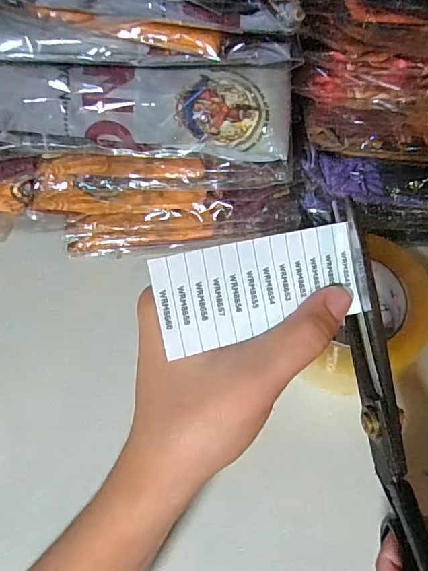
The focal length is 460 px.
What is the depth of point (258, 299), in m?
0.205
